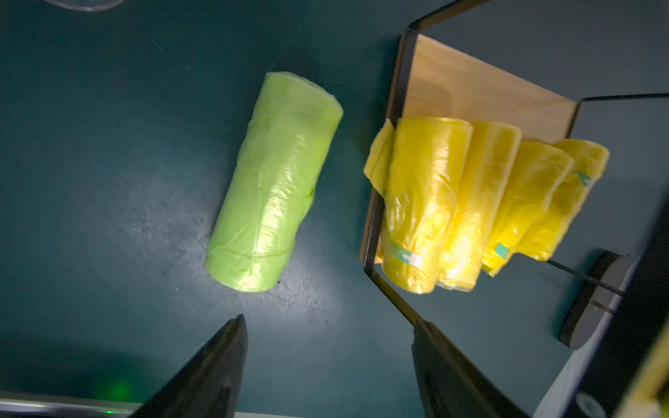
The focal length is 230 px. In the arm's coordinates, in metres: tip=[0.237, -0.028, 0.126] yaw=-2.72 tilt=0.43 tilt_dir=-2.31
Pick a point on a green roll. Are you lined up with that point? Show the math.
Green roll: at (296, 118)
Where the gripper would land: (288, 249)
Offset right in the picture ≈ 0.008 m
Offset up in the picture ≈ 0.080 m
Picture right, in the arm's axes = (cos(yaw), sin(yaw)) = (cos(-2.72), sin(-2.72)) = (-0.912, -0.409)
Picture up, in the arm's axes = (-sin(yaw), cos(yaw)) = (0.409, -0.912)
Move = offset right * picture right + offset up * picture up = 0.008 * (-0.912, -0.409) + 0.080 * (0.409, -0.912) = (0.025, -0.076) m
Goal = tip + move = (0.237, -0.028) + (0.025, -0.076) = (0.262, -0.104) m
Distance to move = sqrt(0.025^2 + (-0.076)^2) = 0.080 m
Lined up (within 0.02 m)? 0.080 >= 0.02, so no
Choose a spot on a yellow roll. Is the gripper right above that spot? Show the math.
Yellow roll: at (430, 145)
Where the gripper would land: (288, 249)
Offset right in the picture ≈ 0.097 m
Offset up in the picture ≈ 0.063 m
Picture right, in the arm's axes = (cos(yaw), sin(yaw)) = (cos(-2.72), sin(-2.72)) = (-0.912, -0.409)
Picture up, in the arm's axes = (-sin(yaw), cos(yaw)) = (0.409, -0.912)
Move = offset right * picture right + offset up * picture up = 0.097 * (-0.912, -0.409) + 0.063 * (0.409, -0.912) = (-0.063, -0.097) m
Goal = tip + move = (0.237, -0.028) + (-0.063, -0.097) = (0.174, -0.125) m
Distance to move = sqrt((-0.063)^2 + (-0.097)^2) = 0.116 m
Lined up (within 0.02 m)? 0.116 >= 0.02, so no
